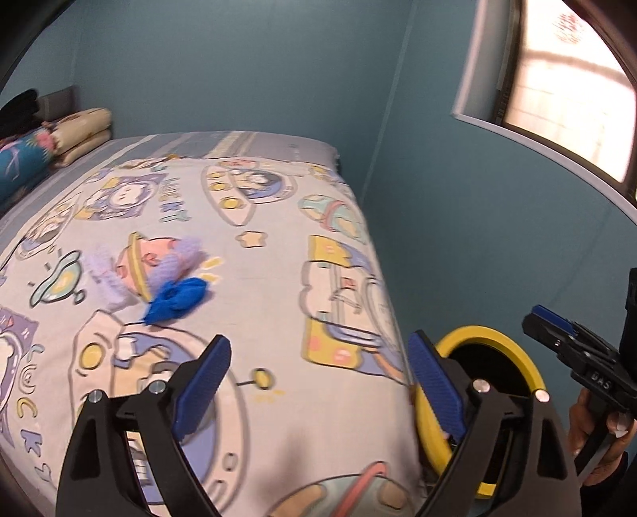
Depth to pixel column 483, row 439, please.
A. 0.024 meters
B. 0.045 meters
B
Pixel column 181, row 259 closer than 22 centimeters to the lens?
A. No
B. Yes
A
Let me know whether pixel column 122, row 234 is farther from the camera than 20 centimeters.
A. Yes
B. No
A
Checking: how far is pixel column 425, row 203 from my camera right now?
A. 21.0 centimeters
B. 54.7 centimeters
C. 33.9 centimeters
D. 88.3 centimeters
D
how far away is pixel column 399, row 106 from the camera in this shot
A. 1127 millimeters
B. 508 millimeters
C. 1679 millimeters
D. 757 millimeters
A
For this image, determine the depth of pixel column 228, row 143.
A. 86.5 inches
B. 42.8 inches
B
